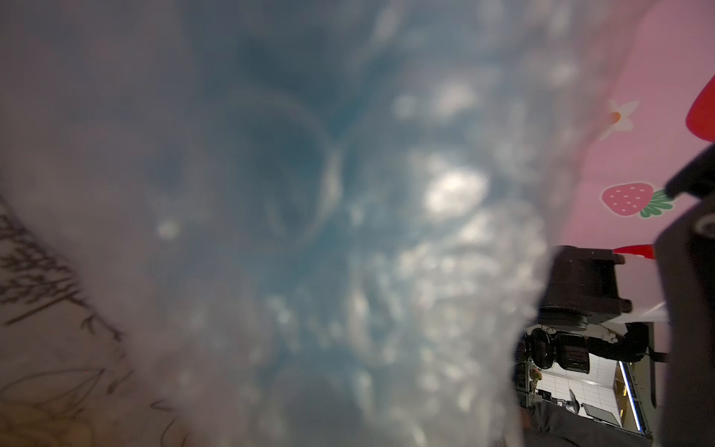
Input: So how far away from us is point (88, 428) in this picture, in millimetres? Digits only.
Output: 59
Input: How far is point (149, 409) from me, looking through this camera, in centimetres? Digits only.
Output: 7.0
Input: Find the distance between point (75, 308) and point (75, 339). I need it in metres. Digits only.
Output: 0.007
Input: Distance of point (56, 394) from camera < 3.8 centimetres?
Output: No.
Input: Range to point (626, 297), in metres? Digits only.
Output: 0.256
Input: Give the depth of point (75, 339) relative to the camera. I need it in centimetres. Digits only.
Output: 5.9
